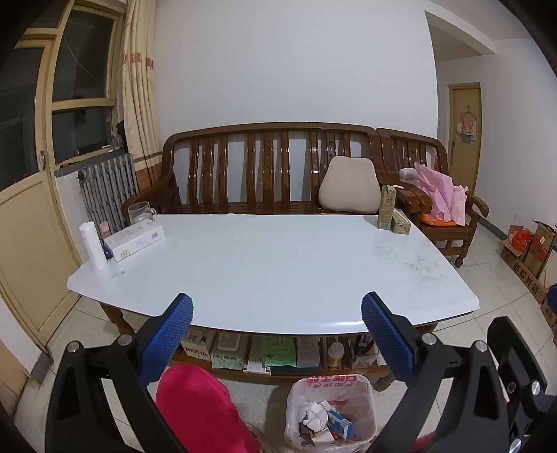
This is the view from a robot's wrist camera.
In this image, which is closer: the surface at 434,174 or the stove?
I can't tell, because I don't see any stove.

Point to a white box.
134,240

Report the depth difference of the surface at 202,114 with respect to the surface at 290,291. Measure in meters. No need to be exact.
The surface at 202,114 sits 1.00m further back.

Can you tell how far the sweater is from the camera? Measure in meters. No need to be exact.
I can't find the sweater in this picture.

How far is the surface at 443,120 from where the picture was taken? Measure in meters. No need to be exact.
Maybe 2.26m.

